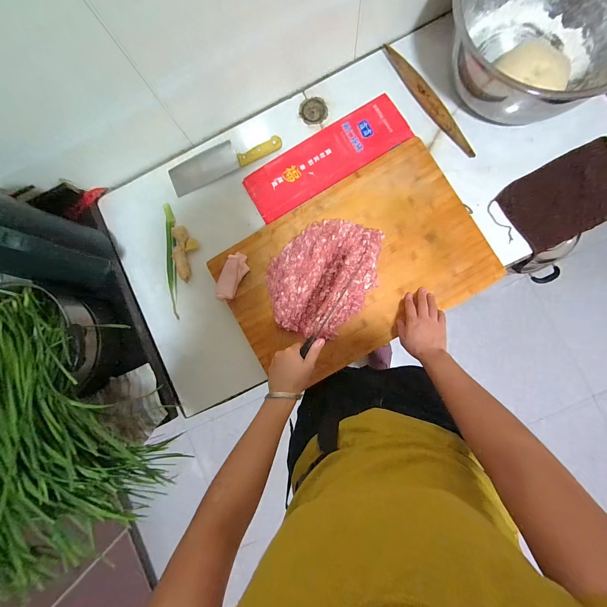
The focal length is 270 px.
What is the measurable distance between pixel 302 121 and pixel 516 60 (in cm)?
47.7

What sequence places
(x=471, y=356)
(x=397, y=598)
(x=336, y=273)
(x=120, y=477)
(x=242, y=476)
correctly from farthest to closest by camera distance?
(x=471, y=356) > (x=336, y=273) > (x=120, y=477) > (x=242, y=476) > (x=397, y=598)

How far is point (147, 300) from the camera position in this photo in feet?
2.206

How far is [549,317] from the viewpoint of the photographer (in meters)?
1.279

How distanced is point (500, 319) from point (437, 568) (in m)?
1.353

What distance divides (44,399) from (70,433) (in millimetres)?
67

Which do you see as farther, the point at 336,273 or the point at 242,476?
the point at 336,273

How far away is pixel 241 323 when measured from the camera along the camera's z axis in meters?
0.631

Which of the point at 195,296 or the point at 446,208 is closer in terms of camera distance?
the point at 446,208

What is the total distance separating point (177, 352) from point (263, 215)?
396mm

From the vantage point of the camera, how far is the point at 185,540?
0.331 m

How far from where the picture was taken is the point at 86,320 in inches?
20.92

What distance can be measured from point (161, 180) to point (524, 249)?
2.879ft

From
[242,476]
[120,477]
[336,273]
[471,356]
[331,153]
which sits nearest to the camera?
[242,476]

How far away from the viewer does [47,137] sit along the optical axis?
0.661 m

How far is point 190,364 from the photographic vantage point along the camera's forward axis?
672 mm

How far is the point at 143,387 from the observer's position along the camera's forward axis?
0.587 m

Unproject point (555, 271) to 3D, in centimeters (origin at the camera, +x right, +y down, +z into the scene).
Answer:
(98.9, -12.5, 106.6)

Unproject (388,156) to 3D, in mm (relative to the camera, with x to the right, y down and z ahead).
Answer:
(192, -332, 614)

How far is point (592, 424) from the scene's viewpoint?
47.21 inches

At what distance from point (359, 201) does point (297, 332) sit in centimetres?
32.7

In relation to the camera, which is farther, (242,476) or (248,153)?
(248,153)

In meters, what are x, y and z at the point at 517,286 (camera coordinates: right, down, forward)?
(0.988, -0.079, 1.256)
